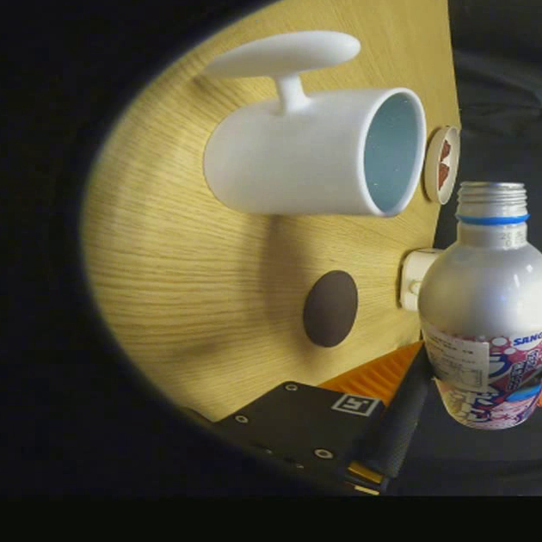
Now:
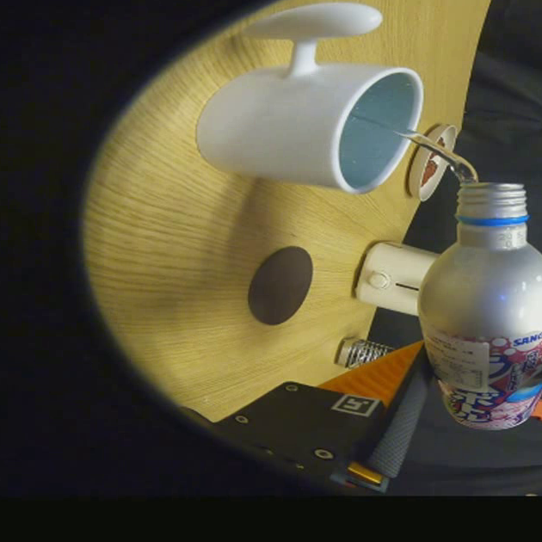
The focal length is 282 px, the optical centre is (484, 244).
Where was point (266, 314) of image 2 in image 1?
[322, 338]
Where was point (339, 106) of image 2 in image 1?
[352, 137]
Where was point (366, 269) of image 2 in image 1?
[405, 279]
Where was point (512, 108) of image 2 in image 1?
[508, 101]
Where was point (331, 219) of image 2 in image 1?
[362, 239]
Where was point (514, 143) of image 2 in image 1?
[518, 134]
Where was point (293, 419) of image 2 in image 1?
on the gripper
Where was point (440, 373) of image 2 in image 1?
on the gripper
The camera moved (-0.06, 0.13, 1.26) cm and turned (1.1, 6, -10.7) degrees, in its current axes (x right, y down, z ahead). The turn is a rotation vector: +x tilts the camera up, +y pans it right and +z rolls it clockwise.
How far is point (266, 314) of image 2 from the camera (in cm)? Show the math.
Match in image 1: (322, 338)
Lens distortion: too large to triangulate
Estimated depth ≈ 19.3 cm
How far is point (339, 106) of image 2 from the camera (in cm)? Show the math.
Match in image 1: (352, 137)
Lens distortion: too large to triangulate
Estimated depth ≈ 6.7 cm
